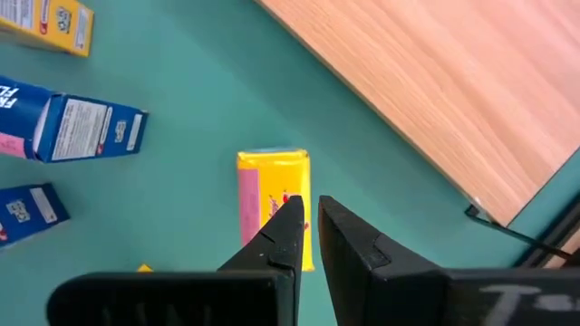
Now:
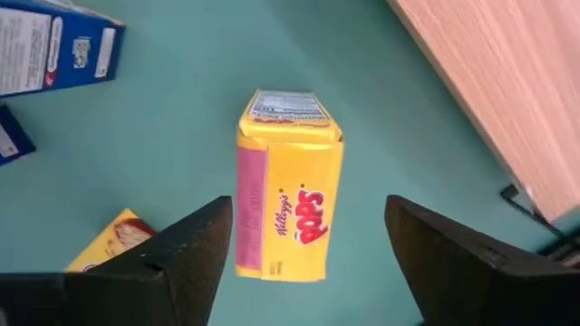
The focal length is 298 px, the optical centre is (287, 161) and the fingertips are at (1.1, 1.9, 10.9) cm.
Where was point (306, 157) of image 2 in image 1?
[285, 170]
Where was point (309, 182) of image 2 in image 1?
[289, 187]
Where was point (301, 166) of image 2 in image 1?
[282, 176]
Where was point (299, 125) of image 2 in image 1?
[278, 152]
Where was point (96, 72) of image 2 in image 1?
[127, 146]
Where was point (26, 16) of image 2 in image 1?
[94, 106]
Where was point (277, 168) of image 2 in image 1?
[266, 180]
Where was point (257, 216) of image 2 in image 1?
[256, 218]
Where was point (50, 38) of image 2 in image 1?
[104, 120]
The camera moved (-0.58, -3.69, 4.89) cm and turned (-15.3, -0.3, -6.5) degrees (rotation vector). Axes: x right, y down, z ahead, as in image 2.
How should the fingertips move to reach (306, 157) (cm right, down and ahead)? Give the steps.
In image 1: (285, 170)
Lens distortion: small
Corrected for the turn = (285, 170) rotated by (15.3, 0.3, 6.5) degrees = (290, 89)
Parallax in y = 89 - 157 = -68 px
Pixels from centre = 89 - 161 = -72 px
Depth = (focal length * move down - pixels from centre * move ahead) / parallax = (298 * (-3.69) - (-72) * 4.89) / (-68) = (-1099.62 - (-352.08)) / (-68) = -747.54 / (-68) = 11.0 cm
Right of the camera = (x - centre x) * depth / focal length = (306 - 287) * 11.0 / 298 = 0.7 cm
Down from the camera = (y - centre y) * depth / focal length = (157 - 161) * 11.0 / 298 = -0.1 cm
From the fingertips = (right, down, depth) - fingertips = (0.7, -0.1, 11.0) - (1.1, 1.9, 10.9) = (-0.4, -2.0, 0.1) cm
Would closing now pinch that exact spot? no
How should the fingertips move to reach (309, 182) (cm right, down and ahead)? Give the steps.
In image 1: (289, 187)
Lens distortion: small
Corrected for the turn = (289, 187) rotated by (15.3, 0.3, 6.5) degrees = (292, 107)
Parallax in y = 107 - 182 = -75 px
Pixels from centre = 107 - 161 = -54 px
Depth = (focal length * move down - pixels from centre * move ahead) / parallax = (298 * (-3.69) - (-54) * 4.89) / (-75) = (-1099.62 - (-264.06)) / (-75) = -835.56 / (-75) = 11.1 cm
Right of the camera = (x - centre x) * depth / focal length = (309 - 287) * 11.1 / 298 = 0.8 cm
Down from the camera = (y - centre y) * depth / focal length = (182 - 161) * 11.1 / 298 = 0.8 cm
From the fingertips = (right, down, depth) - fingertips = (0.8, 0.8, 11.1) - (1.1, 1.9, 10.9) = (-0.3, -1.1, 0.2) cm
Would closing now pinch that exact spot? maybe
